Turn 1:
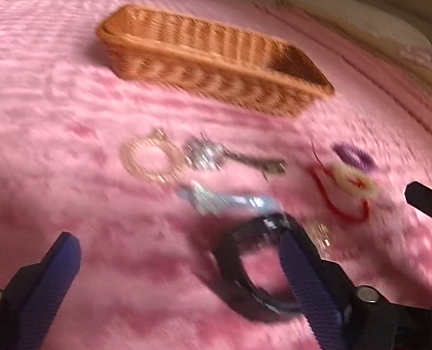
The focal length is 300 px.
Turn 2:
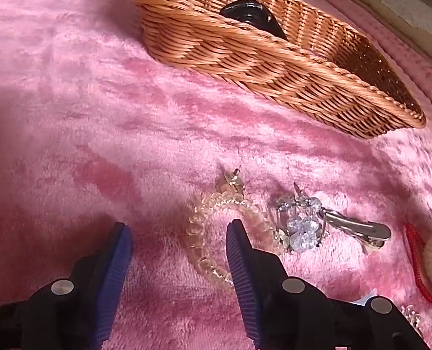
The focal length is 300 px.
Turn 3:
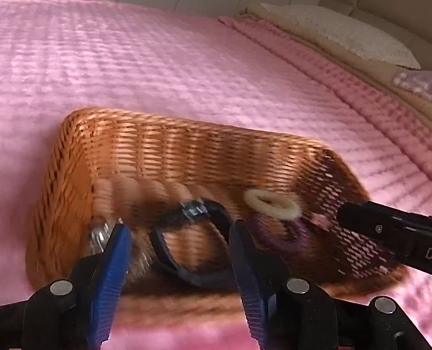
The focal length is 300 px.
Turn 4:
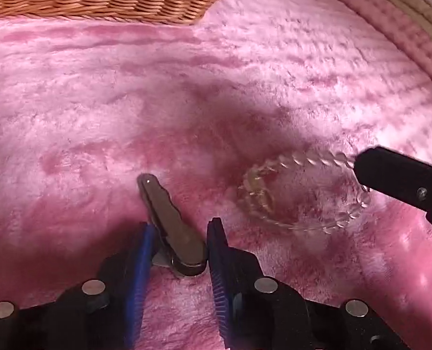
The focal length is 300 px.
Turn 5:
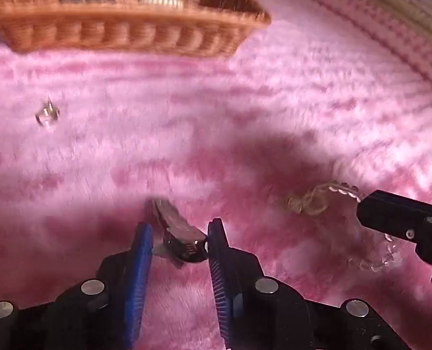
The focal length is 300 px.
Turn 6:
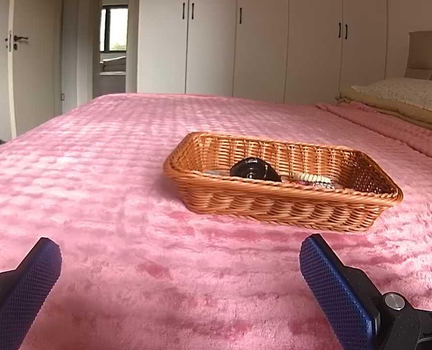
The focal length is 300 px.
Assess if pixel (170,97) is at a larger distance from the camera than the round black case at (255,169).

yep

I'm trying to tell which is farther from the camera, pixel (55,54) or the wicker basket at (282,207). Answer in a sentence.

Pixel (55,54) is deeper.

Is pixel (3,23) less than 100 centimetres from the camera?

nope

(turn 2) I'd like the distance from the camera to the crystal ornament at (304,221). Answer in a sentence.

The camera is 17.0 centimetres from the crystal ornament at (304,221).

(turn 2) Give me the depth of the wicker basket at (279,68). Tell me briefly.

Close to 20.5 centimetres.

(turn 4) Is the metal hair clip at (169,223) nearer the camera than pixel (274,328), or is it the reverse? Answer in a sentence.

Pixel (274,328) is the nearer one.

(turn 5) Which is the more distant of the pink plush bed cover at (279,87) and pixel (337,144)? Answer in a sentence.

It's the pink plush bed cover at (279,87).

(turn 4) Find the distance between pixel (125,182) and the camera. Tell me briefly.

Around 13.7 centimetres.

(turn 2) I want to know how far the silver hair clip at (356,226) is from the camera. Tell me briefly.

Maybe 18.3 centimetres.

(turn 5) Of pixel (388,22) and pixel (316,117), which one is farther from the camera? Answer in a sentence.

I think pixel (388,22).

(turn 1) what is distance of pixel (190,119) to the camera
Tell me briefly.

Maybe 30.0 centimetres.

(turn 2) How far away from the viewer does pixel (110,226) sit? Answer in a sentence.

It's 12.1 centimetres away.

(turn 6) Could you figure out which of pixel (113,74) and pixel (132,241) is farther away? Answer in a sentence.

It would be pixel (113,74).

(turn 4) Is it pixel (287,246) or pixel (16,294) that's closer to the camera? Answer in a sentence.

Pixel (16,294) is nearer the lens.

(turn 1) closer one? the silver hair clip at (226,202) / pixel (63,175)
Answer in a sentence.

Pixel (63,175) is closest.

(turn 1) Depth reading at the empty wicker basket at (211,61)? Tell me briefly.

28.9 centimetres from the camera.

